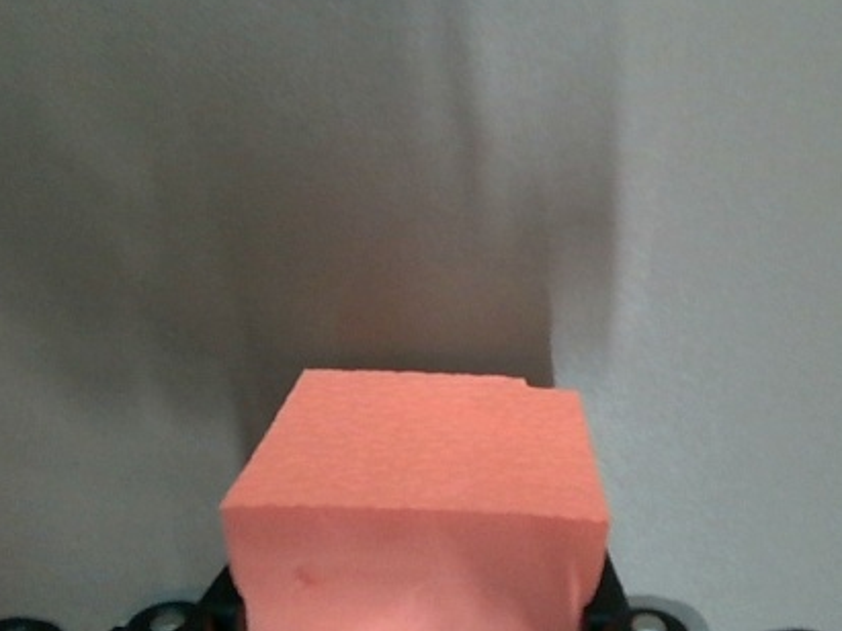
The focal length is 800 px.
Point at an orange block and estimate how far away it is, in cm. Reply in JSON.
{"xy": [416, 521], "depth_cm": 11.6}
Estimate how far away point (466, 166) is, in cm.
17.0
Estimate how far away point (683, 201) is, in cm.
17.6
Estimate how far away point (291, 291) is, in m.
0.174
